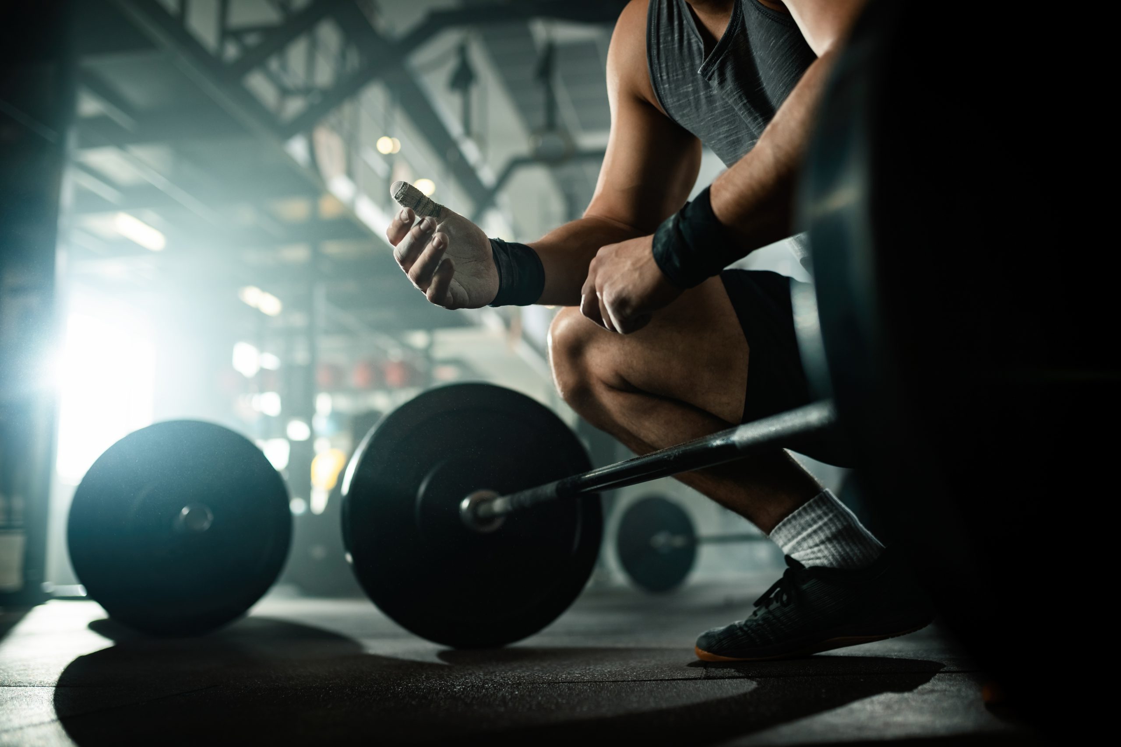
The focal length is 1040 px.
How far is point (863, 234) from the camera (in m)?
0.733
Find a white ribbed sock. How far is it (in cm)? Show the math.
Location: (826, 535)
Edge pixels: (778, 523), (883, 549)
Size in the image = √((883 - 778)² + (549 - 523)²) = 108 px
True size ≈ 13.9 cm
Depth = focal length × true size / size in the image = 1040 × 13.9 / 108 = 133.9 cm
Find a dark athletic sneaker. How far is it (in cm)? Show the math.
Location: (822, 613)
Edge pixels: (696, 646), (918, 588)
Size in the image = √((918 - 696)² + (646 - 588)²) = 229 px
True size ≈ 29.1 cm
Depth = focal length × true size / size in the image = 1040 × 29.1 / 229 = 132.2 cm
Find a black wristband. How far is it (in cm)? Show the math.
Location: (693, 244)
Edge pixels: (678, 288), (707, 187)
Size in the image = √((707 - 678)² + (288 - 187)²) = 105 px
True size ≈ 10.9 cm
Depth = focal length × true size / size in the image = 1040 × 10.9 / 105 = 108.0 cm
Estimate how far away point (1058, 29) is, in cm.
82.8
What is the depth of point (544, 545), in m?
1.607
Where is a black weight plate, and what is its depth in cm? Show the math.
Location: (433, 529)
Edge pixels: (426, 392), (509, 641)
Size in the image = √((509 - 426)² + (641 - 392)²) = 262 px
True size ≈ 40.5 cm
Depth = focal length × true size / size in the image = 1040 × 40.5 / 262 = 160.8 cm
